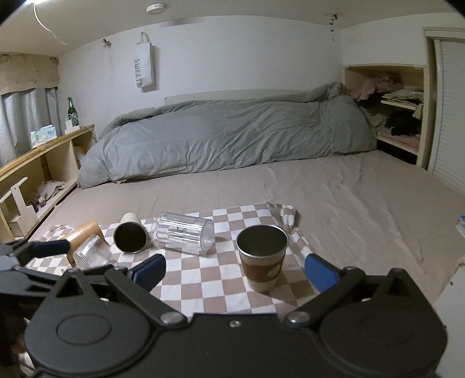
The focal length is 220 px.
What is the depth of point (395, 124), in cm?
118.0
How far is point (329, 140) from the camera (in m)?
1.19
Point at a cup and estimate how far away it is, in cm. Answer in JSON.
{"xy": [262, 244], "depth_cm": 33.9}
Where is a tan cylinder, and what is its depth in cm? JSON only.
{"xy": [80, 234], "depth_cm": 44.3}
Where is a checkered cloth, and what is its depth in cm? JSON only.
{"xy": [210, 282], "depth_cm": 39.6}
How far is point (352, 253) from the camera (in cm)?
52.1
